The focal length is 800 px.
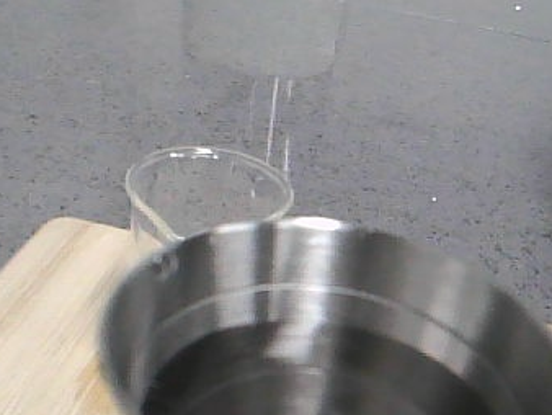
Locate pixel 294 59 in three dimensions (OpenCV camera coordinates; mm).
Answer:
(13, -105, 572)

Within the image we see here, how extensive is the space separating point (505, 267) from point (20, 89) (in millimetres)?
284

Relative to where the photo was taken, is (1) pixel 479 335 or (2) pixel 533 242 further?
(2) pixel 533 242

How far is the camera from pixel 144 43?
0.558 meters

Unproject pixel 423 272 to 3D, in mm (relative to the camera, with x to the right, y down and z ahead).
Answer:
(20, 9, 108)

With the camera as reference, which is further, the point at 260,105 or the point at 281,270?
the point at 260,105

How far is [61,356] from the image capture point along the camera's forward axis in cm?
25.6

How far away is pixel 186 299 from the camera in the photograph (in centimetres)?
10.2

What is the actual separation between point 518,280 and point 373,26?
359mm

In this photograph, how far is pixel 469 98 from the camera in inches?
21.91

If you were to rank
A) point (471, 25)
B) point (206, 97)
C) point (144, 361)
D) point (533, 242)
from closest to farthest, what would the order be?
point (144, 361) < point (533, 242) < point (206, 97) < point (471, 25)

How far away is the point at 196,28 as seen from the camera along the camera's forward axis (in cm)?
60.1

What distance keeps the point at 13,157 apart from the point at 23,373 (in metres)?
0.174

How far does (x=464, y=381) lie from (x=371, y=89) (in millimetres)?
454

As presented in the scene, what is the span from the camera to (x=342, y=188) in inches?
16.28

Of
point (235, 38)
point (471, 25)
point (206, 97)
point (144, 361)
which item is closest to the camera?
point (144, 361)

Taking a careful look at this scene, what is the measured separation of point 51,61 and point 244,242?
0.433 meters

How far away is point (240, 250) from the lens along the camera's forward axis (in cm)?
10.6

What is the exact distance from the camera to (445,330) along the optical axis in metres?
0.107

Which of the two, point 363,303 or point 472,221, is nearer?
point 363,303

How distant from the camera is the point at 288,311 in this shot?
11.1 cm

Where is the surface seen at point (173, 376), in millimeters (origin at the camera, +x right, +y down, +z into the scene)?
(-13, 21, 102)

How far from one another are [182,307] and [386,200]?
31.6cm
